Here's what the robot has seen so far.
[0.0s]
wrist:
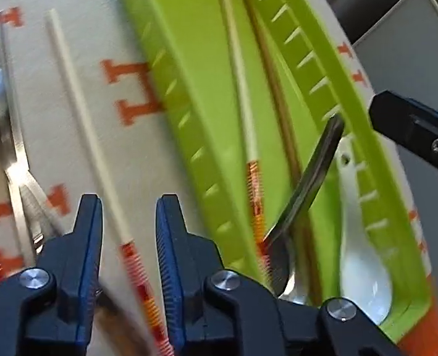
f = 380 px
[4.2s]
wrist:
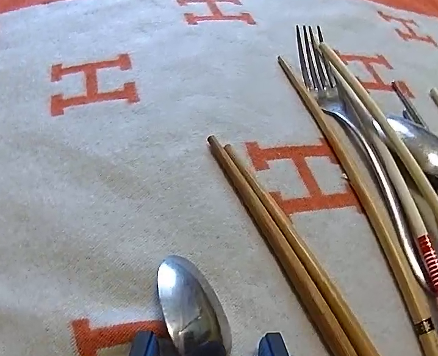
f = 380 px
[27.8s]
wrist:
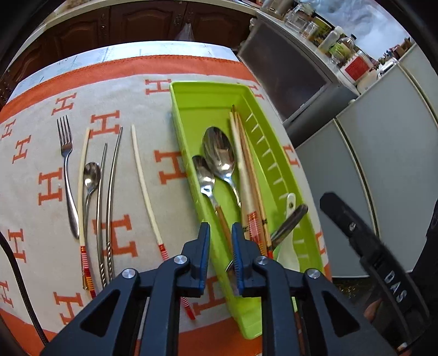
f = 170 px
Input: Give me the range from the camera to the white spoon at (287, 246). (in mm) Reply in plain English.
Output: The camera depth at the white spoon at (287, 246) is 185 millimeters.
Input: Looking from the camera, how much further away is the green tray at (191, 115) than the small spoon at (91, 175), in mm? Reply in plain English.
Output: Behind the small spoon at (91, 175), at a greater camera distance, sits the green tray at (191, 115), by 75 millimeters.
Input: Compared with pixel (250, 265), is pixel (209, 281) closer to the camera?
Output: no
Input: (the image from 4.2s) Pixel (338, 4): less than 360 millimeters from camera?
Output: yes
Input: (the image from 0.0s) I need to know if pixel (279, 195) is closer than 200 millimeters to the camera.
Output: no
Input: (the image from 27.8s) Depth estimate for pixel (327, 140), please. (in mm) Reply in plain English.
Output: Pixel (327, 140) appears at a camera distance of 472 millimeters.
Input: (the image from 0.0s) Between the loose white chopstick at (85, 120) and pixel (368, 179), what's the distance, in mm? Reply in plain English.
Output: The straight-line distance between the loose white chopstick at (85, 120) and pixel (368, 179) is 182 millimeters.
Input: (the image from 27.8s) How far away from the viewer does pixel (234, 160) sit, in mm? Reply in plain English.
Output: In camera coordinates, pixel (234, 160) has a depth of 207 millimeters.
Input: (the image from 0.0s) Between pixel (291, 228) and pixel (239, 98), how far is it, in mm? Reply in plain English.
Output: Pixel (239, 98) and pixel (291, 228) are 90 millimeters apart.
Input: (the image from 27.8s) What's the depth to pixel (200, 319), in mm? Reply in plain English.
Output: The camera depth at pixel (200, 319) is 140 millimeters.
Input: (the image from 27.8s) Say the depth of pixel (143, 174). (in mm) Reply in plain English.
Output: Pixel (143, 174) appears at a camera distance of 177 millimeters.
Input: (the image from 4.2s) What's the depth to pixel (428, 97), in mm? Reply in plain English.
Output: The range from the camera to pixel (428, 97) is 229 millimeters.
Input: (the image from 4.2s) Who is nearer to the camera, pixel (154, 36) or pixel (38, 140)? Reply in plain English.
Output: Between pixel (38, 140) and pixel (154, 36), the nearer to the camera turns out to be pixel (38, 140).
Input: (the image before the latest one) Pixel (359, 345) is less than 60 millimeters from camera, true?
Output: no
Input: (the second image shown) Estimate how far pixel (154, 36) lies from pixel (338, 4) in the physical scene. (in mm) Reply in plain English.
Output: Pixel (338, 4) and pixel (154, 36) are 166 millimeters apart.
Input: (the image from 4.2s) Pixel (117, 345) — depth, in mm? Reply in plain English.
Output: The camera is separated from pixel (117, 345) by 117 millimeters.
